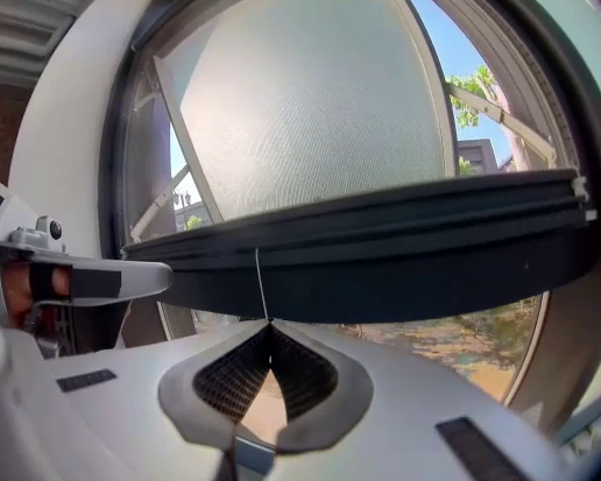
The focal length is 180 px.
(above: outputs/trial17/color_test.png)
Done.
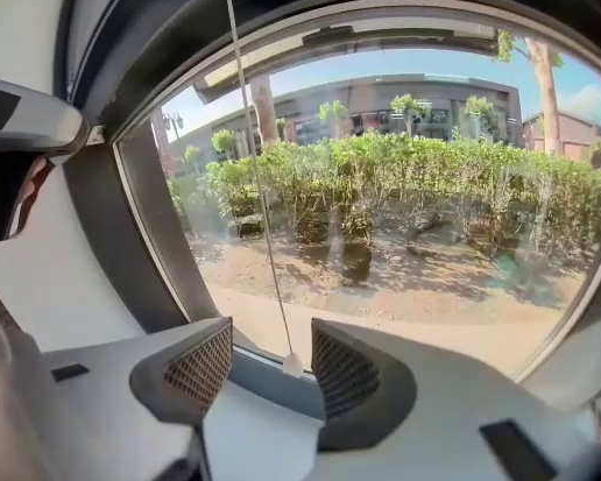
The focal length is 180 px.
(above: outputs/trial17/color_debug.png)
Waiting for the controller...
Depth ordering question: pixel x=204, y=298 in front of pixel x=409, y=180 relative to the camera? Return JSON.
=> {"value": true}
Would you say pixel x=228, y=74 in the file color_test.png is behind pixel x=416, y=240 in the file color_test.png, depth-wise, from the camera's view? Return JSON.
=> {"value": true}
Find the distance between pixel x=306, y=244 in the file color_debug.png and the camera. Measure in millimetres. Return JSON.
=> {"value_mm": 1266}
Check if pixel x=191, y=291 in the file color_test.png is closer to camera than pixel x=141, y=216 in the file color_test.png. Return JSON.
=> {"value": true}
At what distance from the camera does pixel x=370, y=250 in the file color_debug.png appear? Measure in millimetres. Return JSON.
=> {"value_mm": 1142}
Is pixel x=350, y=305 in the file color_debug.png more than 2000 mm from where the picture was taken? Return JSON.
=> {"value": false}
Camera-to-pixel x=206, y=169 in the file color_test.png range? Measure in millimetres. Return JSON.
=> {"value_mm": 543}
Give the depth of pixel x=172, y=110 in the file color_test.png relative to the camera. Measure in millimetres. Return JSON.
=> {"value_mm": 427}
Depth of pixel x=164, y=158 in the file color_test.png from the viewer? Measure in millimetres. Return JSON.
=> {"value_mm": 469}
